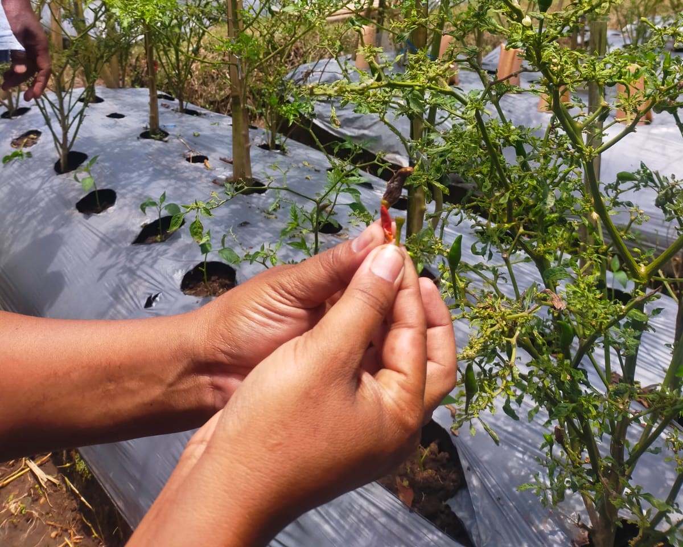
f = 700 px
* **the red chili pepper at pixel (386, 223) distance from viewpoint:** 14 in
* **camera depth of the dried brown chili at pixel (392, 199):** 14 in
